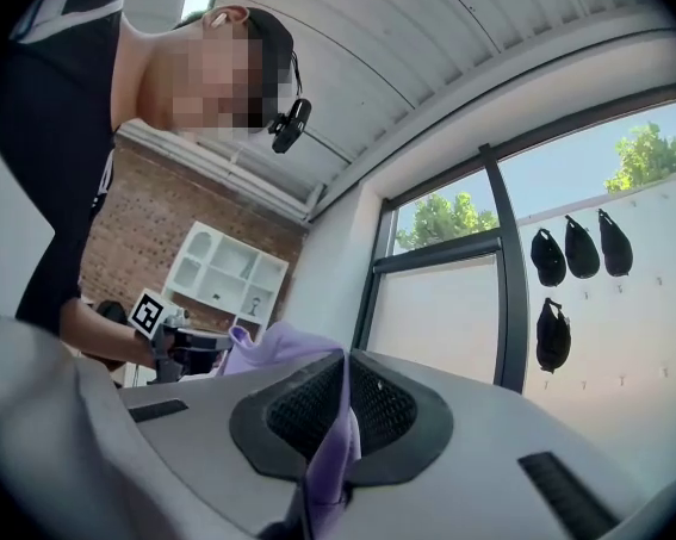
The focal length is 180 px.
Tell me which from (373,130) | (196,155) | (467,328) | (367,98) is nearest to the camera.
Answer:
(467,328)

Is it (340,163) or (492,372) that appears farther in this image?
(340,163)

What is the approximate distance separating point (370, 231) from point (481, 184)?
34.31 inches

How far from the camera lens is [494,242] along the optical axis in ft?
2.125

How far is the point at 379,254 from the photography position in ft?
4.607

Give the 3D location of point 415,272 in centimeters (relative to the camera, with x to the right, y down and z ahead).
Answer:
(48.5, 1.7, 107.7)

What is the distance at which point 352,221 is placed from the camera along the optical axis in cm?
137.7

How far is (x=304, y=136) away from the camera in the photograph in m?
1.476

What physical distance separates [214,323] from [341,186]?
1.952 metres

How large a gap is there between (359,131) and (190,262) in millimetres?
1899

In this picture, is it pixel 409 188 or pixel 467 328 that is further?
pixel 409 188

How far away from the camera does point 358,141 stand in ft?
4.630

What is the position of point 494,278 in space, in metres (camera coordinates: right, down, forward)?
(0.704, 0.043, 0.659)

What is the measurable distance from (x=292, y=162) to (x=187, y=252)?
1.418 m

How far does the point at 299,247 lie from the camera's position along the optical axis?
2342mm

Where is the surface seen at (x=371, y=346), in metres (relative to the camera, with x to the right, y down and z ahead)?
(0.218, 0.508, 1.140)

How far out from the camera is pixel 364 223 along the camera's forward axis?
142.1cm

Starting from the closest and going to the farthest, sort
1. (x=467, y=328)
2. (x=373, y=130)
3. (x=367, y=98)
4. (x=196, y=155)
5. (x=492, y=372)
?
(x=492, y=372)
(x=467, y=328)
(x=367, y=98)
(x=373, y=130)
(x=196, y=155)

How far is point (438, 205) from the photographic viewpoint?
3.687ft

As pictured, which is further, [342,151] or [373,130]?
[342,151]

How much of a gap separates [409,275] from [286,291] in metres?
1.517

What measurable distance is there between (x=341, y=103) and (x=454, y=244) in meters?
1.338

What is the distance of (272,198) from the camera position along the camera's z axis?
1904 millimetres
